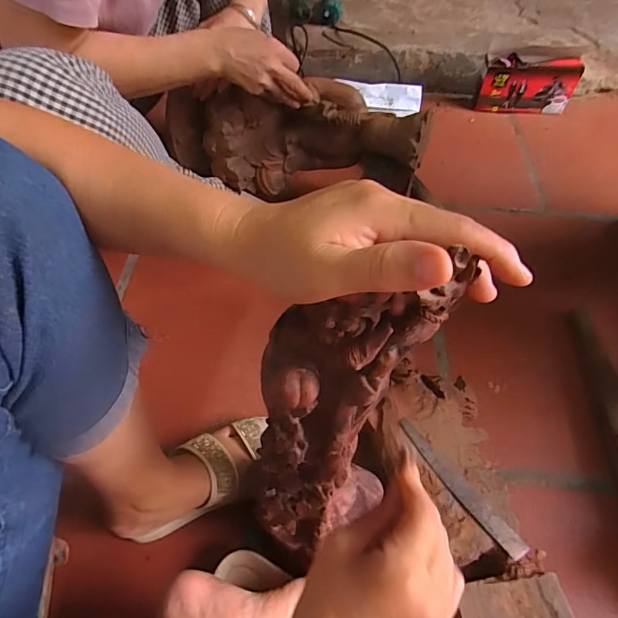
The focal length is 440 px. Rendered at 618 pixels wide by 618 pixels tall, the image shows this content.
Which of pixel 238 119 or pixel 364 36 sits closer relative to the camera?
pixel 238 119

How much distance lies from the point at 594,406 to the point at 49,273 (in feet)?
2.18

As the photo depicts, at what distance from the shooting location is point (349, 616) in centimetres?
23.1

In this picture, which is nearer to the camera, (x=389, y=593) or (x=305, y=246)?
(x=305, y=246)

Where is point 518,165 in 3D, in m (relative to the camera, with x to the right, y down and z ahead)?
(0.442, -0.303, 0.927)

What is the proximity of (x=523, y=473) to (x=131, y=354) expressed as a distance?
51.9 centimetres

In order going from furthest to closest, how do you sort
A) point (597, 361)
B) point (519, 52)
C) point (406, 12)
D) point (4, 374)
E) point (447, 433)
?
point (406, 12) > point (519, 52) > point (597, 361) > point (447, 433) > point (4, 374)

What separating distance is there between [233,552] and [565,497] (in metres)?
0.42

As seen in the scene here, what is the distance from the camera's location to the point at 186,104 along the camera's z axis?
679 millimetres

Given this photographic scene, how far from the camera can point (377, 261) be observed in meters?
0.19

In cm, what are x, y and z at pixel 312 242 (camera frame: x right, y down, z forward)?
(0.2, -3.0, 19.9)

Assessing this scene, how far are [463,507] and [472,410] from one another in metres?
0.12

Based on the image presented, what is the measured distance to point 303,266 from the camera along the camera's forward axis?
20.3 centimetres

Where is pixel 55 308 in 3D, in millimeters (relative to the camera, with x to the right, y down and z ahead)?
(-133, 0, 231)

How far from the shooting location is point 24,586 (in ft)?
1.13

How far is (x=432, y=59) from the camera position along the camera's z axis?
1012 millimetres

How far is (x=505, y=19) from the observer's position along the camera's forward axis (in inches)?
48.86

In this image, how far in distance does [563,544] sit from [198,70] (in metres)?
0.75

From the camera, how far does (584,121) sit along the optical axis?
39.39 inches

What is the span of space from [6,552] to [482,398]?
1.860ft

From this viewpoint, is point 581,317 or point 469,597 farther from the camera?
point 581,317

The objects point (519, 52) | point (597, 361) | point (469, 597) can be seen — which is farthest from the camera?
point (519, 52)

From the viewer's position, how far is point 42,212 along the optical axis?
0.717 feet
